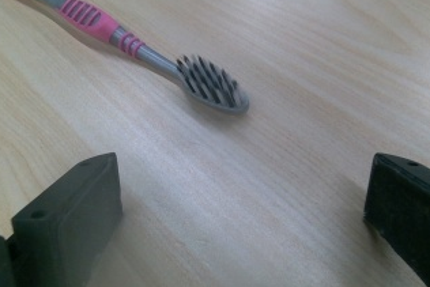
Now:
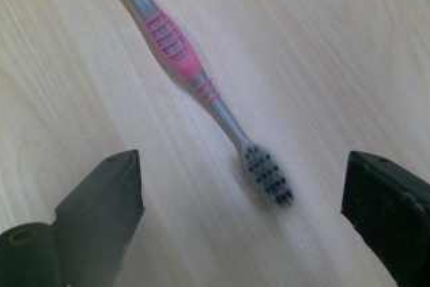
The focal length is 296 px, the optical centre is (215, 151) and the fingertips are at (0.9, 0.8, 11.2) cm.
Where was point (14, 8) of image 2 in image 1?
out of view
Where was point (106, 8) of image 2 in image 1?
[28, 20]
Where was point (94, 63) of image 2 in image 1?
[21, 60]
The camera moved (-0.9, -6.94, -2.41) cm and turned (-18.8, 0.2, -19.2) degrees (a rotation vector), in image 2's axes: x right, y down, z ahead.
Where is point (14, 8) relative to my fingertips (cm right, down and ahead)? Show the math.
In image 1: out of view, so can't triangulate
Depth by eye ≈ 13.4 cm
Right of the camera = (x - centre x) × depth / focal length = (14 - 215) × 13.4 / 296 = -9.1 cm
Down from the camera = (y - centre y) × depth / focal length = (8 - 151) × 13.4 / 296 = -6.5 cm
From the fingertips = (right, down, depth) - fingertips = (-9.1, -6.5, 13.4) - (0.9, 0.8, 11.2) = (-10.0, -7.3, 2.2) cm
Between the fingers? no
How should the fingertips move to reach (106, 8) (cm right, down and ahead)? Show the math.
In image 1: (28, 20)
Lens distortion: small
Corrected for the turn = (28, 20) rotated by (18.8, -0.2, 19.2) degrees = (60, -200)
Shift in y = -200 - 8 = -208 px
Pixels from centre = -200 - 151 = -351 px
Depth = (focal length × move down - pixels from centre × move ahead) / shift = (296 × (-6.94) - (-351) × (-2.41)) / (-208) = (-2054.24 - 845.91) / (-208) = -2900.15 / (-208) = 13.9 cm
Right of the camera = (x - centre x) × depth / focal length = (106 - 215) × 13.9 / 296 = -5.1 cm
Down from the camera = (y - centre y) × depth / focal length = (8 - 151) × 13.9 / 296 = -6.7 cm
From the fingertips = (right, down, depth) - fingertips = (-5.1, -6.7, 13.9) - (0.9, 0.8, 11.2) = (-6.0, -7.5, 2.7) cm
Between the fingers? no
